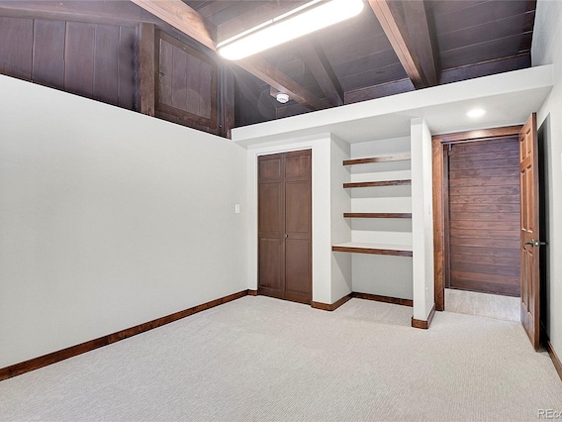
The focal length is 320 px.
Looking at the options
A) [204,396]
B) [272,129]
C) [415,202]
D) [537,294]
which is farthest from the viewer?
[272,129]

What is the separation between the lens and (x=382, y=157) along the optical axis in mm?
3973

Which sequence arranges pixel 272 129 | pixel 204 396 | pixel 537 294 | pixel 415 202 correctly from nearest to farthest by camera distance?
1. pixel 204 396
2. pixel 537 294
3. pixel 415 202
4. pixel 272 129

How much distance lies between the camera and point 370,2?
2083 millimetres

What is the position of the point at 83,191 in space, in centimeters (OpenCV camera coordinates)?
(-169, -16, 278)

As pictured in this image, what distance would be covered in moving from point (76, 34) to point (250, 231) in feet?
9.58

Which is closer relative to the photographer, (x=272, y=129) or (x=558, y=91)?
(x=558, y=91)

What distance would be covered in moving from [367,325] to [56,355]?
2.81m

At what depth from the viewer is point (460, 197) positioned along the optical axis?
16.0 ft

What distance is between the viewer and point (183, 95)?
154 inches

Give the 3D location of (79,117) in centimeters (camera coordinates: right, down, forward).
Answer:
(-171, -79, 275)

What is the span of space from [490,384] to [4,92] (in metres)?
4.01

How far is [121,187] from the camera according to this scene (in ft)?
10.0

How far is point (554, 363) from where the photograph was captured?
242 centimetres

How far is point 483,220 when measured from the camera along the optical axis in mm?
4701

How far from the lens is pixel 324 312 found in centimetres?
381

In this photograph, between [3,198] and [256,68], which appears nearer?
[3,198]

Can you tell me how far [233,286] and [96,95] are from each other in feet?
8.85

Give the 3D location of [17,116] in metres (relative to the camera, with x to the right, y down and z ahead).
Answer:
(-1.95, -0.70, 2.41)

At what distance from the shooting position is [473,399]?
204 centimetres

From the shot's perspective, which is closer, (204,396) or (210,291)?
(204,396)

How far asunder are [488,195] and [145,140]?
464cm

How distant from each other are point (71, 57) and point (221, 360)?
3.08 m
